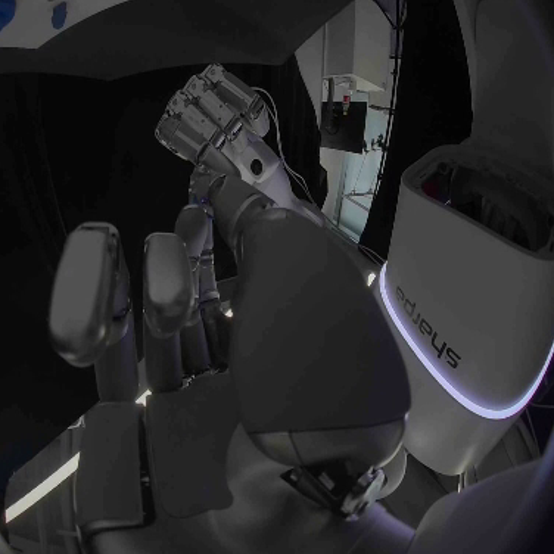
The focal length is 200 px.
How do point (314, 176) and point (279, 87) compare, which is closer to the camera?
point (279, 87)
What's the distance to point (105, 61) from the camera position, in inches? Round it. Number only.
9
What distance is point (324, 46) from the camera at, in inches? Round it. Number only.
44
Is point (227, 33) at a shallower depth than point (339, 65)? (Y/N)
Y
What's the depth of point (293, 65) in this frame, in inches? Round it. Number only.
41
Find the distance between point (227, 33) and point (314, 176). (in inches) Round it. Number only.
55
